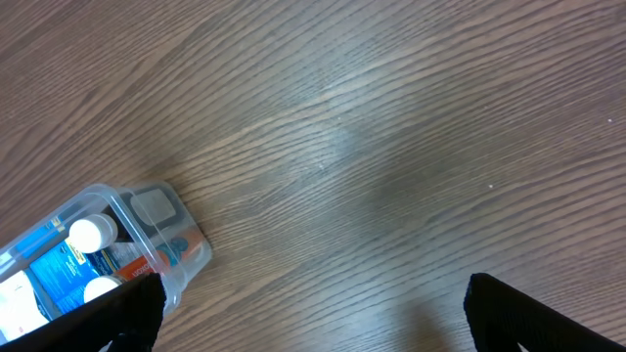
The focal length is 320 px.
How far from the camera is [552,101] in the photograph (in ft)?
0.966

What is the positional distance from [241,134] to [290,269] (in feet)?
0.535

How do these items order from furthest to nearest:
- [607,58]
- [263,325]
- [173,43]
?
[263,325], [173,43], [607,58]

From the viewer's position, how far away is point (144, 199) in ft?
1.031

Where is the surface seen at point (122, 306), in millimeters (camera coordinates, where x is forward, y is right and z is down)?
(76, -45, 32)

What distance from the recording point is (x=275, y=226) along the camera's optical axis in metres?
0.360

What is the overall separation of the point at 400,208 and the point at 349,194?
0.055 m

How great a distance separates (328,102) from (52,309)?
41.7cm

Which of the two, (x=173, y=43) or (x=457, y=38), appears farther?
(x=173, y=43)

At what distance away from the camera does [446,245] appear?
0.332 meters

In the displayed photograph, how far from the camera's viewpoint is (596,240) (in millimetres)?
307

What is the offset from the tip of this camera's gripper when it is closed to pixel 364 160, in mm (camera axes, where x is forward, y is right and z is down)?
(237, 57, -50)

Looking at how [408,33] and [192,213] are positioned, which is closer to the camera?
[408,33]

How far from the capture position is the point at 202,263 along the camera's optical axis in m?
0.362

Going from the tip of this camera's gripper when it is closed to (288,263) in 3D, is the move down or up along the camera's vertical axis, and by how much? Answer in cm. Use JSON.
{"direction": "down", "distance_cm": 6.7}

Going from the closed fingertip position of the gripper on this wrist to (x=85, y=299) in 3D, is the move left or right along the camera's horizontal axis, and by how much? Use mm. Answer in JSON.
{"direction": "left", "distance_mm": 174}

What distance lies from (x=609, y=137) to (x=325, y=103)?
268mm

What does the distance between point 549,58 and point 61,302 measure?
59.7 centimetres

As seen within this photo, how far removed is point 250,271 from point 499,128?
1.007ft

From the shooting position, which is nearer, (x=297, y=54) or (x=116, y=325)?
(x=116, y=325)

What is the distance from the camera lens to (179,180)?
0.372 metres

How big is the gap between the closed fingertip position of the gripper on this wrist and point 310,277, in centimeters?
28.1

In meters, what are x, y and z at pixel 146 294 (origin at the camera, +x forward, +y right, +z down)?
(0.086, -0.045, 0.033)

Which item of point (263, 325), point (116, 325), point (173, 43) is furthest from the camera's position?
point (263, 325)

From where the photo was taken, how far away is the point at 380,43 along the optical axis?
1.022ft

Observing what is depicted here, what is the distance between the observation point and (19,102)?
1.289 feet

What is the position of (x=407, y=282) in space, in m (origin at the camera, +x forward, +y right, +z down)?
(0.345, 0.106, 0.117)
